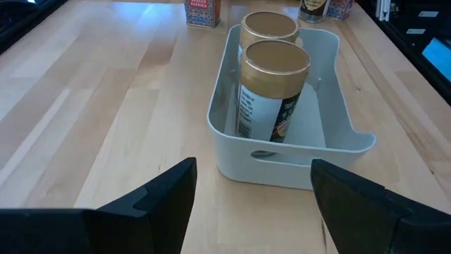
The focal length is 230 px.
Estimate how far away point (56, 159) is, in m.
0.26
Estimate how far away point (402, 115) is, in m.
0.31
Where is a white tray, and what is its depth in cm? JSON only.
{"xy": [323, 137], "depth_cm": 27.9}
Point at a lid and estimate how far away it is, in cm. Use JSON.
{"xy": [275, 60], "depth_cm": 18.9}
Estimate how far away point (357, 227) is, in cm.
7.2
